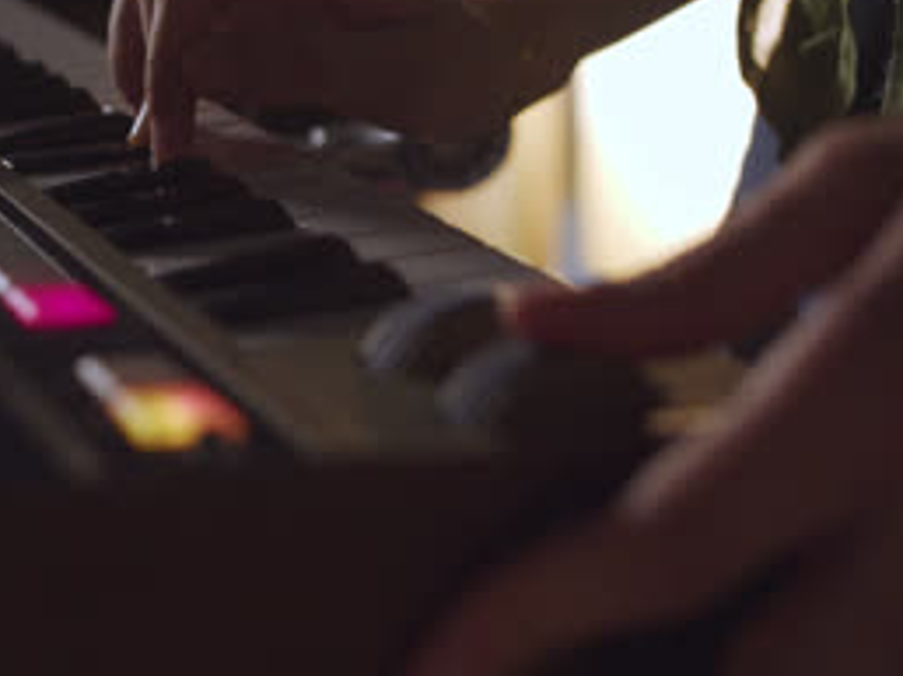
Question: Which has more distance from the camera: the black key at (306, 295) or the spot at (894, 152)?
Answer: the black key at (306, 295)

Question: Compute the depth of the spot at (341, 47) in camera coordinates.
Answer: 117.0 cm

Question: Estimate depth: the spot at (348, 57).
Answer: 117.4 cm

